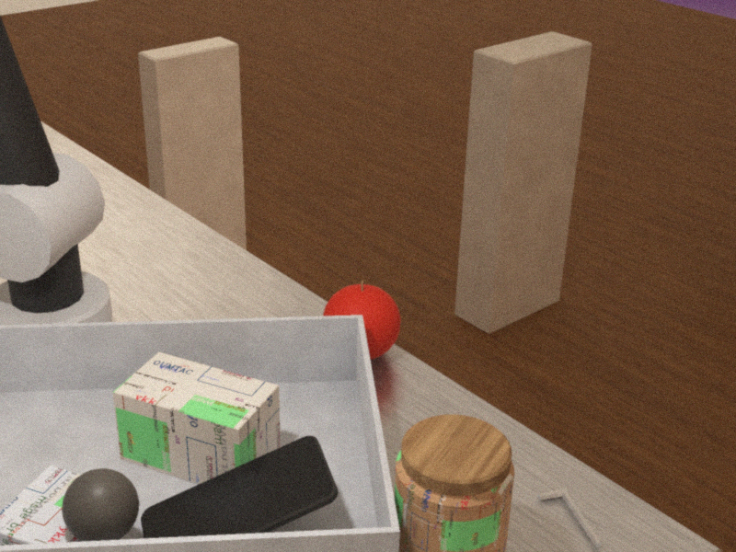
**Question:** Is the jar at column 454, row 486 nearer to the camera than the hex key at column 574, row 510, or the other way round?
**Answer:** The jar

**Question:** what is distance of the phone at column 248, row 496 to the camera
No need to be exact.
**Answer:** 808 mm

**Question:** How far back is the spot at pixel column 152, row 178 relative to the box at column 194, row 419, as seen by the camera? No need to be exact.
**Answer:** 1578 mm

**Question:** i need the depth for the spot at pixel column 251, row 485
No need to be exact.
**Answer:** 817 mm

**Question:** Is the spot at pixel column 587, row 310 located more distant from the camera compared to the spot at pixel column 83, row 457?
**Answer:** Yes

